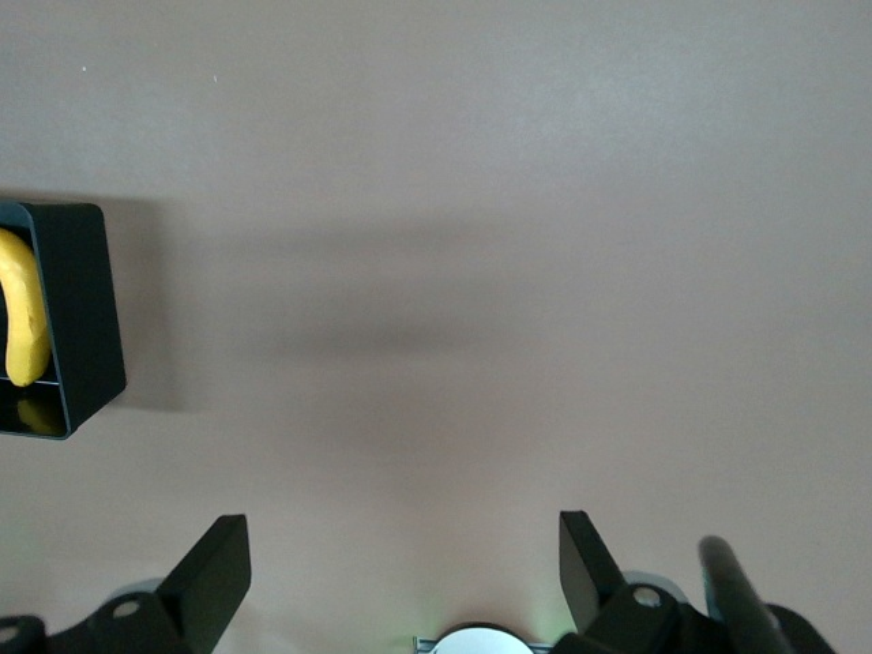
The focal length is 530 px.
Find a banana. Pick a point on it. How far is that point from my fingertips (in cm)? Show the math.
Where the fingertips would meet: at (404, 521), depth: about 16.4 cm
Banana: at (29, 348), depth: about 54.8 cm
Ahead = object depth - fingertip depth = 54.8 - 16.4 = 38.4 cm
Right of the fingertips: about -42.0 cm
Down from the fingertips: about -4.0 cm
Straight-line distance = sqrt(ahead^2 + right^2 + down^2) = sqrt(38.4^2 + (-42.0)^2 + (-4.0)^2) = 57.0 cm
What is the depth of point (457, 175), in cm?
51.0
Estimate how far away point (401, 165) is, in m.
0.514
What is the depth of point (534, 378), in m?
0.565
